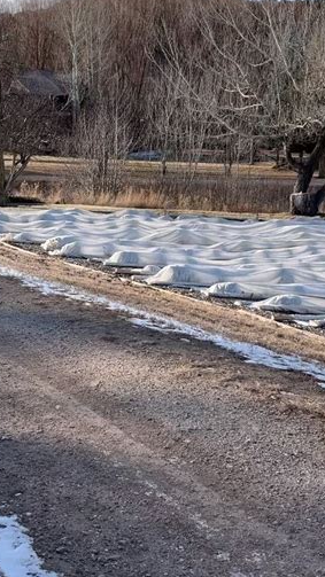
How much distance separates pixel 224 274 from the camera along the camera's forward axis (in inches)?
351

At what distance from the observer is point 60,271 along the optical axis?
9.12 meters

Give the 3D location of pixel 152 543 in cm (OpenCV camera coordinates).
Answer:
(-4, 100, 293)

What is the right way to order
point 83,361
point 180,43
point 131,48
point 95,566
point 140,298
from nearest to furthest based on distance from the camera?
point 95,566 → point 83,361 → point 140,298 → point 180,43 → point 131,48

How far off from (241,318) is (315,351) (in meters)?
1.18

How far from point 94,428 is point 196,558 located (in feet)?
4.43

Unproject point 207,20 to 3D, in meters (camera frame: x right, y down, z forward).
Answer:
(1.17, -6.94, 19.87)

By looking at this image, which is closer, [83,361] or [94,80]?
[83,361]

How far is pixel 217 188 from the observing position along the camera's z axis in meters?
19.9

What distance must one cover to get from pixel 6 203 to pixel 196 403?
1450 cm

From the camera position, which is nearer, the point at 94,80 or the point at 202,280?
the point at 202,280

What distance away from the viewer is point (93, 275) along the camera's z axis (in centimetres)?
888

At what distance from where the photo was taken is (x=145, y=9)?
50649 mm

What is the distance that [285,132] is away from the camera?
17456 mm

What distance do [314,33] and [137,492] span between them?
15262 millimetres

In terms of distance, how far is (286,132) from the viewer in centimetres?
1744

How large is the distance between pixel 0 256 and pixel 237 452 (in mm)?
6869

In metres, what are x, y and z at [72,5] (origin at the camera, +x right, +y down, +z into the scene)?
(-5.23, -16.63, 45.54)

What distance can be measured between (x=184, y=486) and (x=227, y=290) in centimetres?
464

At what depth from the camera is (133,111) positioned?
117 ft

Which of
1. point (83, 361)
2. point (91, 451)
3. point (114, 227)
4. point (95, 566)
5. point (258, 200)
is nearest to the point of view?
point (95, 566)

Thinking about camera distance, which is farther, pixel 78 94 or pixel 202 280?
pixel 78 94

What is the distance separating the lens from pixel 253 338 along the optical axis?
613 centimetres
